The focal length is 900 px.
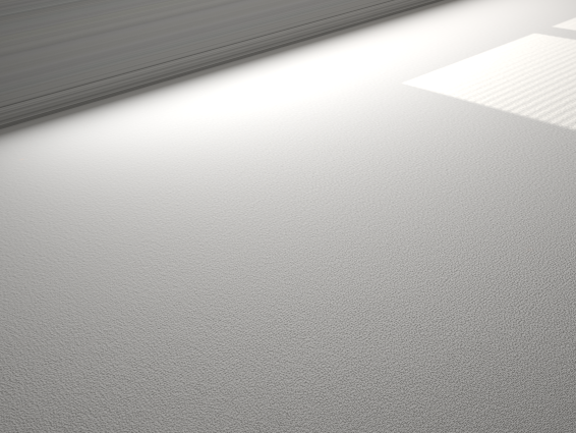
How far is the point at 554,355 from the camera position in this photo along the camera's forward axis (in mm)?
1953

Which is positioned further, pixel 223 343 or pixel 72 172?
pixel 72 172

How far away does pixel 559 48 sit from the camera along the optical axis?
453 cm

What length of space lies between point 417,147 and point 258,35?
1.90 metres

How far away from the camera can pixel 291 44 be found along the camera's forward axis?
5090mm

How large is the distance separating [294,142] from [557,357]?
1.66 metres

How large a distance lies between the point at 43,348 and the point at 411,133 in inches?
69.5

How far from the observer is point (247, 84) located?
4.30 m

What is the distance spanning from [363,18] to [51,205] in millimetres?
3080

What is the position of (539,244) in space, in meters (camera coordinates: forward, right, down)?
(2.45, 0.67, 0.07)

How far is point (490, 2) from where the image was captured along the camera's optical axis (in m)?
5.89

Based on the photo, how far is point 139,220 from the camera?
9.16 ft

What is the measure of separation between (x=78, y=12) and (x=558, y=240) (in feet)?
8.18

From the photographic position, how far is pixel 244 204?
9.37ft

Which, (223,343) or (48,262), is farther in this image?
(48,262)

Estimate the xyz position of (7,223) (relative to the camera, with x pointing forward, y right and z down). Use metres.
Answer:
(2.84, -0.89, 0.02)

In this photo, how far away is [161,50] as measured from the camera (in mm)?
4414

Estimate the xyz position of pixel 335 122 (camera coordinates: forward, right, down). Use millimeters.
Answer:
(3606, 190, -376)

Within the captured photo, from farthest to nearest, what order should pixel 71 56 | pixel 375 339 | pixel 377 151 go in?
pixel 71 56, pixel 377 151, pixel 375 339

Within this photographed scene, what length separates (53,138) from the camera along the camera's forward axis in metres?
3.68

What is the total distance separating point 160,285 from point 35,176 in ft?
3.62

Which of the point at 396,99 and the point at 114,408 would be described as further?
the point at 396,99

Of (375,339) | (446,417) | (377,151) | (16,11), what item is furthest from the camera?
(16,11)
